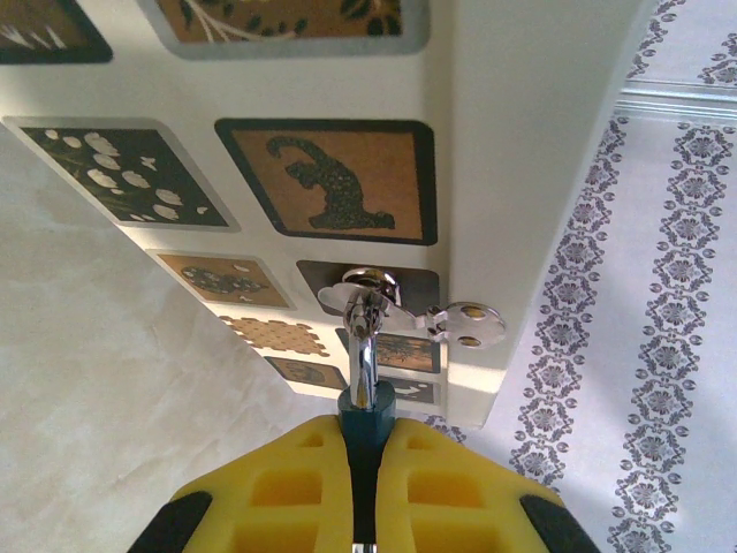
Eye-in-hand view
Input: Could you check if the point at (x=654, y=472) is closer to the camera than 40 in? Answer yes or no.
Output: yes
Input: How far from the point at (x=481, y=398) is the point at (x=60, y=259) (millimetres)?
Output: 115 mm
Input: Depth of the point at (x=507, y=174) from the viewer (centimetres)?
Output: 5.3 cm
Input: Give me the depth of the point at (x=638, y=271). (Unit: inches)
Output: 24.5 in
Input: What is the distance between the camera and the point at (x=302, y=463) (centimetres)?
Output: 7.2 cm
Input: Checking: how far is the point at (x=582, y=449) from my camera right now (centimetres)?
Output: 59.9 cm
